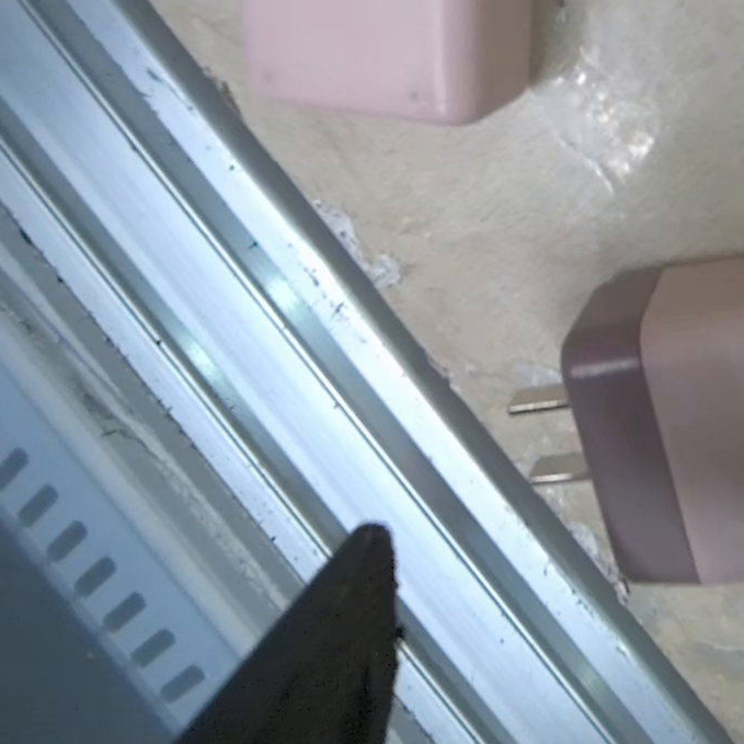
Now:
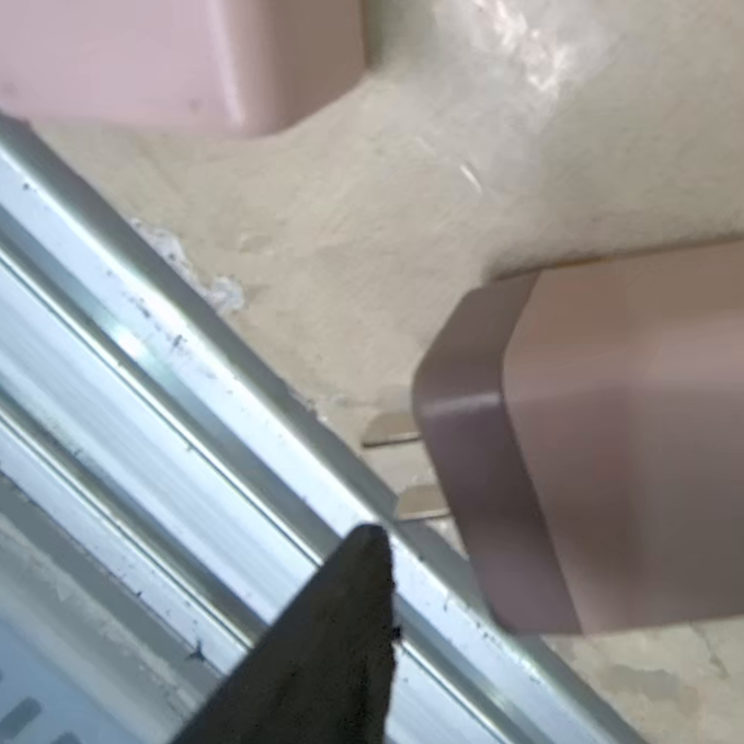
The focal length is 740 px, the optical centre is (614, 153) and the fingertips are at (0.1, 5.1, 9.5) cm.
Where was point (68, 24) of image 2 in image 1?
[322, 29]
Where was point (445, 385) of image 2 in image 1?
[589, 351]
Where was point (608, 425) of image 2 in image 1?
[730, 398]
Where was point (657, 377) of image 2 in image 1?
out of view
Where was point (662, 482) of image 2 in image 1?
out of view
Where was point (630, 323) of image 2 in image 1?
out of view
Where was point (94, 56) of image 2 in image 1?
[341, 55]
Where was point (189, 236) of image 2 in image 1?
[359, 217]
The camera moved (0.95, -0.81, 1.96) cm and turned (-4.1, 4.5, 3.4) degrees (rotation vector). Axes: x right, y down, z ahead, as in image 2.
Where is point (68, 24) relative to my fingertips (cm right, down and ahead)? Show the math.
Same point in image 1: (322, 29)
Lens distortion: small
With the camera's turn undone = (322, 29) rotated by (4.1, -4.5, -3.4) degrees = (239, -11)
Disparity in x = 239 - 68 = 171 px
Pixels from centre = 239 - 614 = -375 px
Depth = (focal length * move right - pixels from centre * move ahead) / disparity = (740 * 0.95 - (-375) * 1.96) / 171 = (703 - (-735)) / 171 = 1438 / 171 = 8.4 cm
Right of the camera = (x - centre x) * depth / focal length = (68 - 614) * 8.4 / 740 = -6.2 cm
Down from the camera = (y - centre y) * depth / focal length = (24 - 153) * 8.4 / 740 = -1.5 cm
From the fingertips = (right, down, depth) - fingertips = (-6.2, -1.5, 8.4) - (0.1, 5.1, 9.5) = (-6.3, -6.6, -1.1) cm
If I closed now, would that point be between the fingertips? no
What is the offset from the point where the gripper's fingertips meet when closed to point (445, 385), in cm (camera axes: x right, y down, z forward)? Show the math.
Same point in image 1: (589, 351)
Lens distortion: small
With the camera's turn undone = (589, 351) rotated by (4.1, -4.5, -3.4) degrees = (542, 299)
Disparity in x = 542 - 445 = 97 px
Pixels from centre = 542 - 614 = -72 px
Depth = (focal length * move right - pixels from centre * move ahead) / disparity = (740 * 0.95 - (-72) * 1.96) / 97 = (703 - (-141.12)) / 97 = 844.12 / 97 = 8.7 cm
Right of the camera: about -2.0 cm
Down from the camera: about 2.5 cm
From the fingertips = (right, down, depth) - fingertips = (-2.0, 2.5, 8.7) - (0.1, 5.1, 9.5) = (-2.1, -2.6, -0.8) cm
If I closed now, would that point be between the fingertips? no
